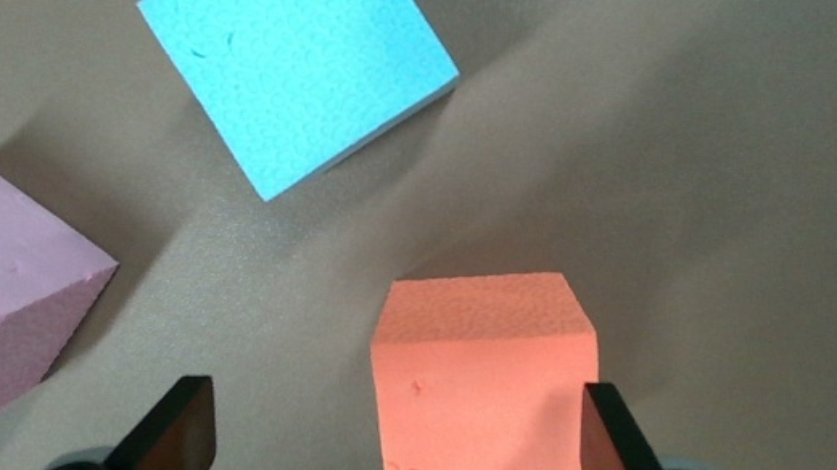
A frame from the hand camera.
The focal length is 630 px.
The horizontal direction the pink block at 8,279 must move in the image to reach the pebbled blue foam cube at 295,32 is right.
In this shot, the vertical image direction of the pebbled blue foam cube at 295,32 with respect to the pink block at 8,279 is up.
